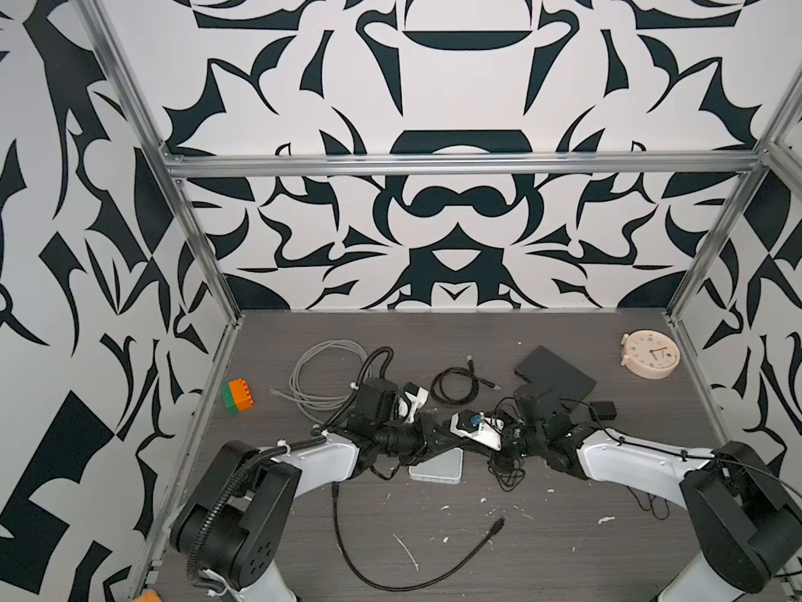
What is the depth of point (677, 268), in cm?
119.7
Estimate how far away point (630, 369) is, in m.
1.117
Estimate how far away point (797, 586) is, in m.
0.859
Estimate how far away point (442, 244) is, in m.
1.129
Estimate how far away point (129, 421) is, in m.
0.877
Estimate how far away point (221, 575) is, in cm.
46.4
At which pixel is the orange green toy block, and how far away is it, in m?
(236, 394), 1.052 m
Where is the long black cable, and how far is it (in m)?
(335, 484), 0.923 m
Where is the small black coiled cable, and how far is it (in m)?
(458, 385), 1.096 m
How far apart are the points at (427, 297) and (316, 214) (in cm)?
35.3
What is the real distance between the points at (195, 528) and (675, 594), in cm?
59.8
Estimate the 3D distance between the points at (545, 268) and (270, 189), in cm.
67.8
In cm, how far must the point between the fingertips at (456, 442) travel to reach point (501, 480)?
13.2
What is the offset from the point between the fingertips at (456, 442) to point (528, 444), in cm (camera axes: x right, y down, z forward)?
11.2, -1.8, -11.9
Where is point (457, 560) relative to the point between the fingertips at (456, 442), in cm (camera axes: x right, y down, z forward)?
-0.1, 20.5, -4.4
